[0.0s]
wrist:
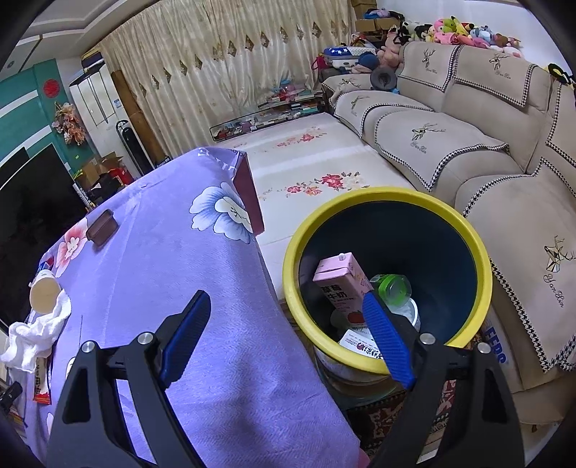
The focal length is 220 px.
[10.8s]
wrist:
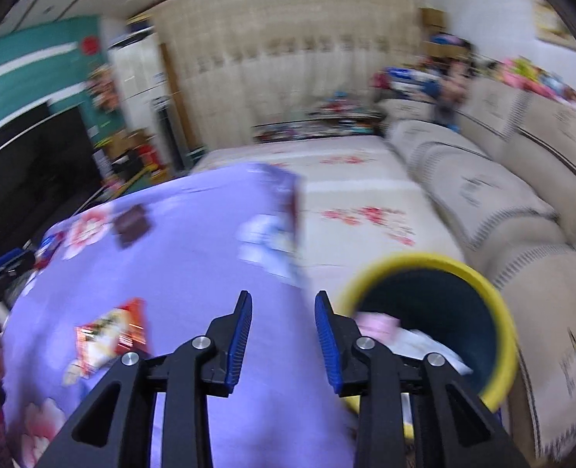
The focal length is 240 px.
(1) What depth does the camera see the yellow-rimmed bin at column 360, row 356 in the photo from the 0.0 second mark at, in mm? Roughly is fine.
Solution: It's about 148 mm away.
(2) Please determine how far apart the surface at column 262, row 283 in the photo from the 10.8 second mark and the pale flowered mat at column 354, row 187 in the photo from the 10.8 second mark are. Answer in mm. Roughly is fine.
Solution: Around 1259 mm.
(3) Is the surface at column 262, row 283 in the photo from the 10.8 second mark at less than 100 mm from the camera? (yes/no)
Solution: No
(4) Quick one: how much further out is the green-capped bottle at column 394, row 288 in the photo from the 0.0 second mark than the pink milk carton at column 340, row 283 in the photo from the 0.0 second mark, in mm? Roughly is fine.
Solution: 68 mm.
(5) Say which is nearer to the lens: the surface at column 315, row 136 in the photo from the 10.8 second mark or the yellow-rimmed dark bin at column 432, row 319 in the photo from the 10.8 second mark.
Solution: The yellow-rimmed dark bin at column 432, row 319 in the photo from the 10.8 second mark, I think.
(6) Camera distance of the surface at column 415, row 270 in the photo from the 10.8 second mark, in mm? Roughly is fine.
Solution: 288 mm.
